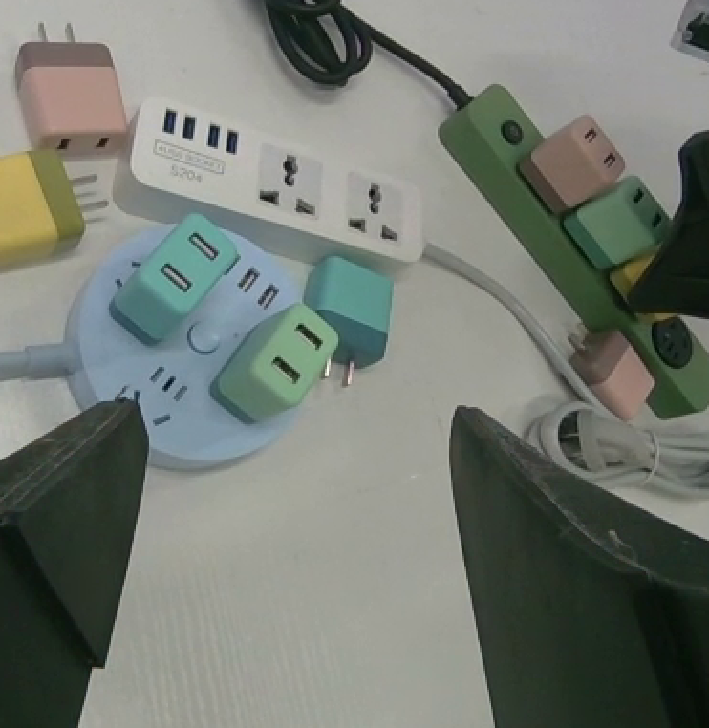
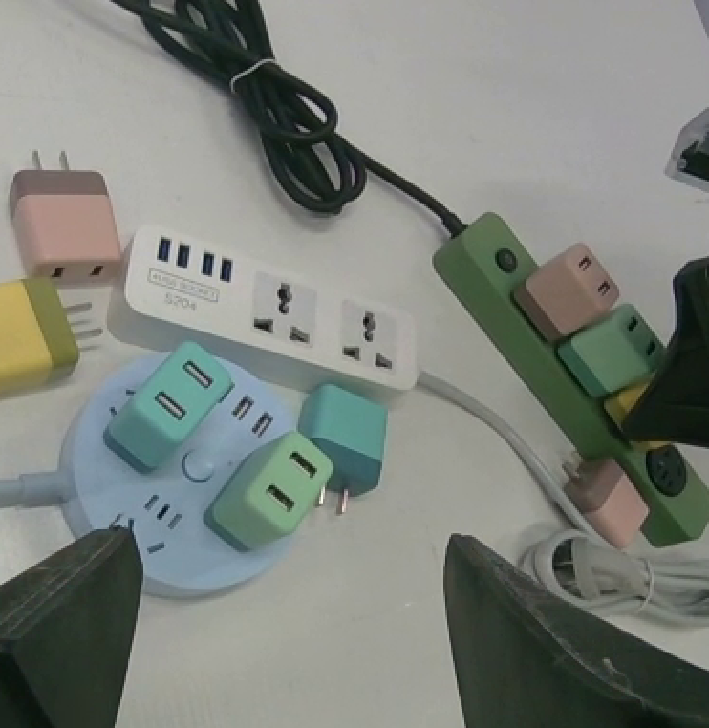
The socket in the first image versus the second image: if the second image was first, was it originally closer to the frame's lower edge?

yes

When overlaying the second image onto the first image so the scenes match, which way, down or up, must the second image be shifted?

up

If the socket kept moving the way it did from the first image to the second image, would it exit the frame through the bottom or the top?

the bottom

